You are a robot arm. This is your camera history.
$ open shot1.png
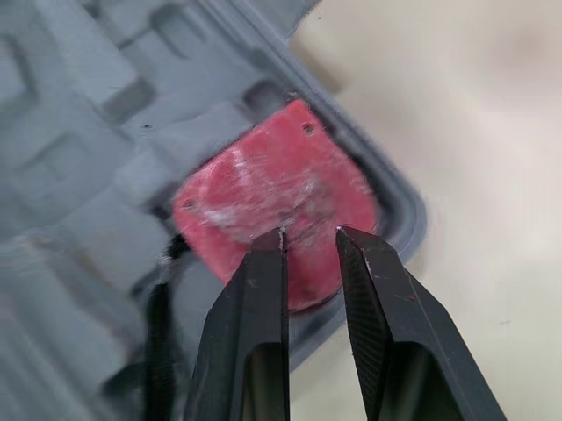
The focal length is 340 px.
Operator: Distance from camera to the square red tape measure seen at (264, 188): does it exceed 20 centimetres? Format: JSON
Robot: {"estimate": false}
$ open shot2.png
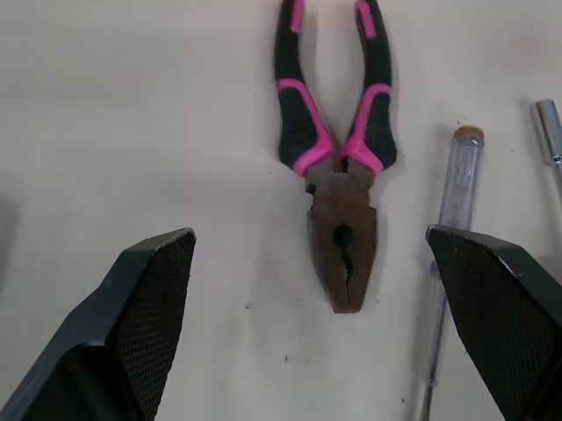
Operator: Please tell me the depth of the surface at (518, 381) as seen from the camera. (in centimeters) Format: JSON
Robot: {"estimate_cm": 6.4}
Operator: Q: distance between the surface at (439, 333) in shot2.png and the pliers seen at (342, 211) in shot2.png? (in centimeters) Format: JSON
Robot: {"estimate_cm": 5.7}
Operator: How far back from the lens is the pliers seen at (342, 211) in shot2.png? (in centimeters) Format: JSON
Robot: {"estimate_cm": 12.7}
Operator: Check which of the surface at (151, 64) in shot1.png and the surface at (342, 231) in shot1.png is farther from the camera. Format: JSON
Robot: {"estimate": "surface at (151, 64) in shot1.png"}
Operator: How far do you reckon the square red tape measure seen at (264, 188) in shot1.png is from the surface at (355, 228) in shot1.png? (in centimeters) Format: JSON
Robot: {"estimate_cm": 3.0}
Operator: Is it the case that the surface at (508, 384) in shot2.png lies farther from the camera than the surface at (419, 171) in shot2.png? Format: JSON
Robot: {"estimate": false}
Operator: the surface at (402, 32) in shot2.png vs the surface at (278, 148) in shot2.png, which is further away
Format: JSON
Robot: {"estimate": "surface at (402, 32) in shot2.png"}
